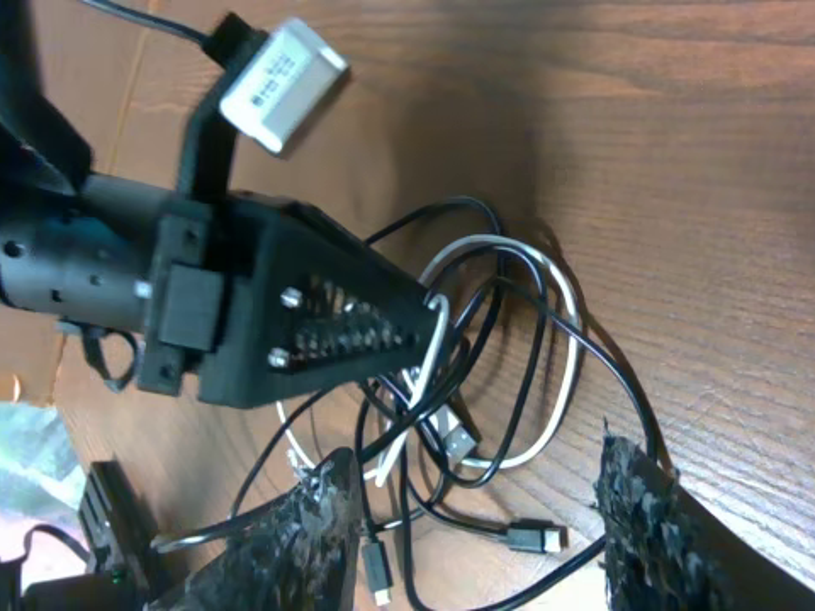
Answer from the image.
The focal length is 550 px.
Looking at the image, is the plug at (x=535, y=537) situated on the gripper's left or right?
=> Right
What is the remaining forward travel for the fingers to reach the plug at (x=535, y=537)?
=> 81 mm
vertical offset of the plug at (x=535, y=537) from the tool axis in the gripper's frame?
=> 96 mm down
